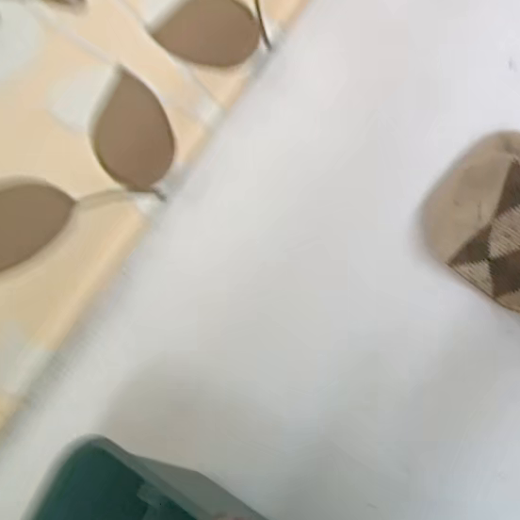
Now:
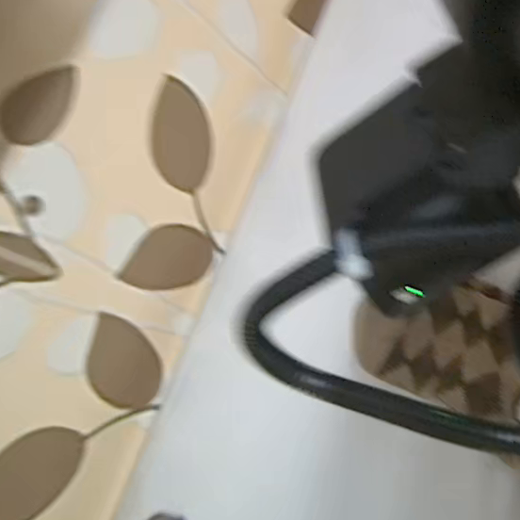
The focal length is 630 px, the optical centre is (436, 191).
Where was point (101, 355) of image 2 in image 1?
[112, 117]
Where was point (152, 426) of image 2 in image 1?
[153, 214]
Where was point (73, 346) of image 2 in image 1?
[83, 96]
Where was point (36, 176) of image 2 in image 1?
out of view
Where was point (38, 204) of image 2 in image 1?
out of view
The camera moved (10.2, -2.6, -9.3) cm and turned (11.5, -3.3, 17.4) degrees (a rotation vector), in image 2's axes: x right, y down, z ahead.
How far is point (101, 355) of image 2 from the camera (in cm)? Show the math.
In image 1: (112, 117)
Lens distortion: small, but non-square pixels can throw off triangulation
Estimated depth ≈ 60.6 cm
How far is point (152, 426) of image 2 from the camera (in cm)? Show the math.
In image 1: (153, 214)
Lens distortion: small, but non-square pixels can throw off triangulation
Estimated depth ≈ 62.6 cm
